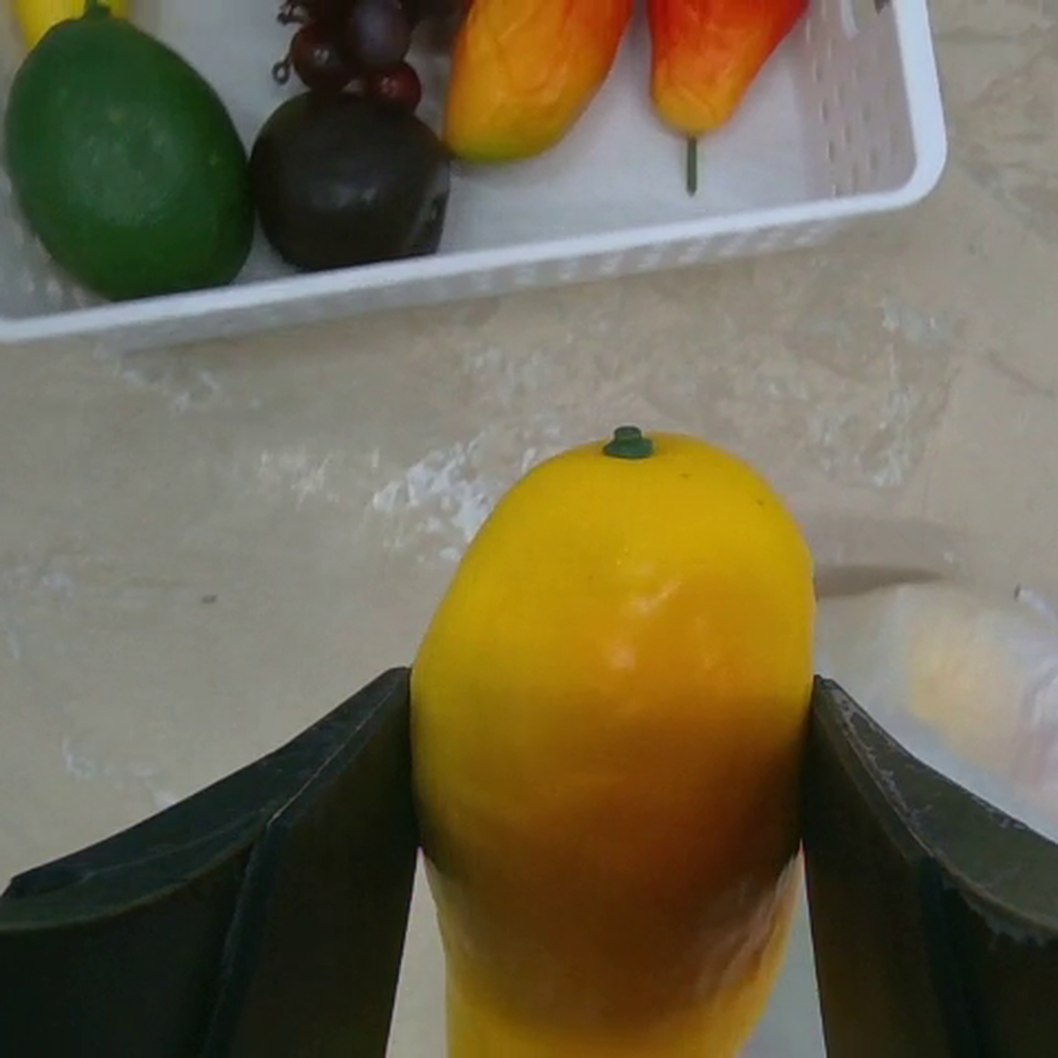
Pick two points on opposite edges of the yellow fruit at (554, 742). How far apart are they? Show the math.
Real size ≈ 5.1 cm
Opposite edges: (413, 742), (803, 742)
Apparent size = 803 - 413 = 390 px
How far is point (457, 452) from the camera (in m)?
0.357
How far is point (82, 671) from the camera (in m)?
0.341
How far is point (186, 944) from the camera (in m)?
0.066
